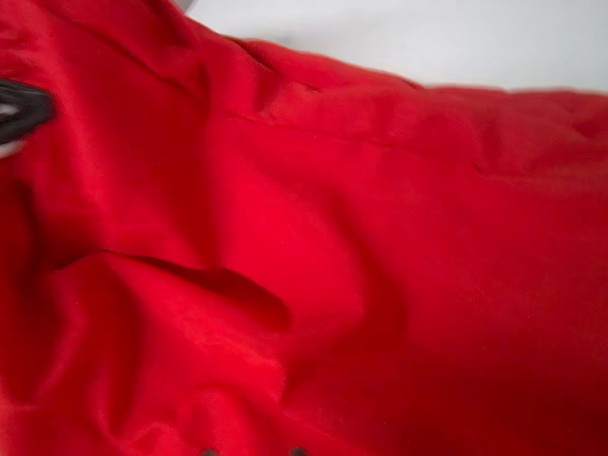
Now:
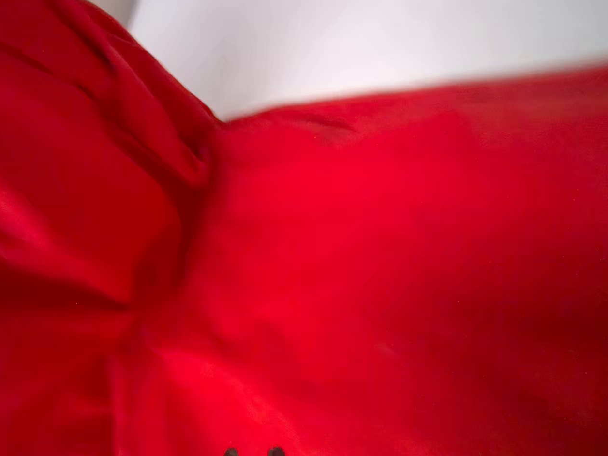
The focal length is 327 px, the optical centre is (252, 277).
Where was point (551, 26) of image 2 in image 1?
out of view
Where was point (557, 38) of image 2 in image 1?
out of view
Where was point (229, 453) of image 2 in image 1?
on the gripper
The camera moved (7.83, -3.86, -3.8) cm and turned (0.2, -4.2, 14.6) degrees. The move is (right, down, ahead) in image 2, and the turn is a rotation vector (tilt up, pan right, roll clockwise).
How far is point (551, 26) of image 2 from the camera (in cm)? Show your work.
In image 1: out of view, so can't triangulate
Depth ≈ 14.6 cm
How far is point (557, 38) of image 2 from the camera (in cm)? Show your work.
In image 1: out of view, so can't triangulate
Depth ≈ 14.4 cm
